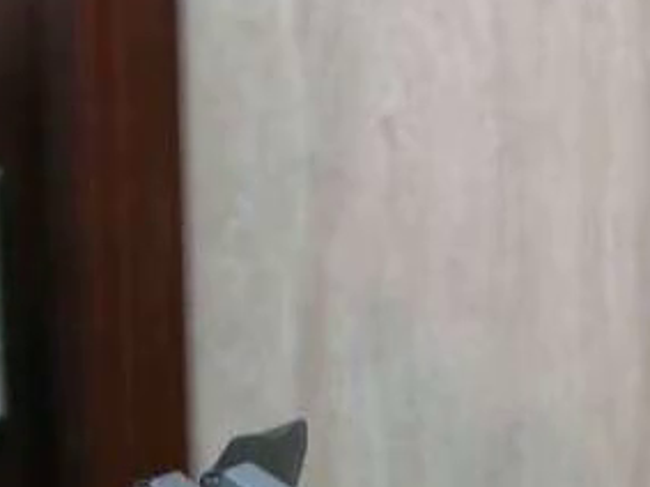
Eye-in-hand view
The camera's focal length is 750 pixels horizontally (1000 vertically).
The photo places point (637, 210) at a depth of 648 millimetres.
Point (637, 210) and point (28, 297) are 499 millimetres apart.
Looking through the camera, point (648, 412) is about 662 millimetres away.
